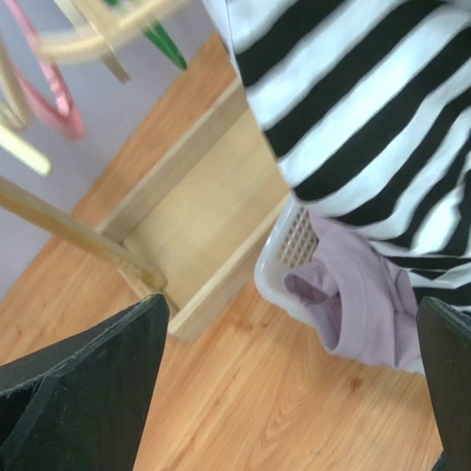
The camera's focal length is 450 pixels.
Q: Which way is the lilac cloth at [365, 298] from the fingertips, left or right, and how far?
A: 0.063 m right.
Q: How far must the jaws travel forward to reach the level of the lilac cloth at [365, 298]?
A: 0.142 m.
Q: How far does the TCP still need to travel forward to reach the level of the white basket at [287, 247]?
A: 0.256 m.
Q: If I wanted my jaws lined up with the white basket at [287, 247], how far would I slide sideways?
A: 0.009 m left.
